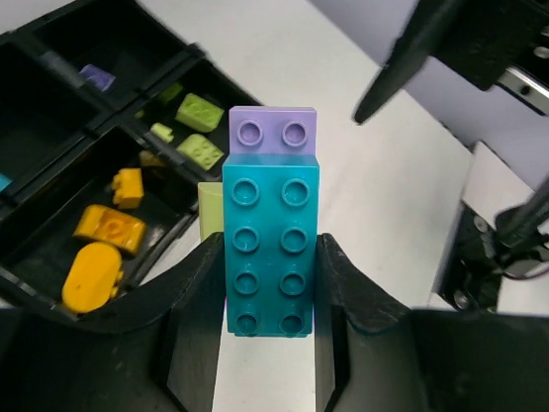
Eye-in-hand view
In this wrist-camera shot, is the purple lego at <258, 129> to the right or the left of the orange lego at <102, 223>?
Right.
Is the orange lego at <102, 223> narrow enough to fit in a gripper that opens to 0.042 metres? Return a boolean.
True
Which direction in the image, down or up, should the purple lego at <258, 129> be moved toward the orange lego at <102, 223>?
Down.
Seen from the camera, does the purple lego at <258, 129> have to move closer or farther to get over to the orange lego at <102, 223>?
Farther.
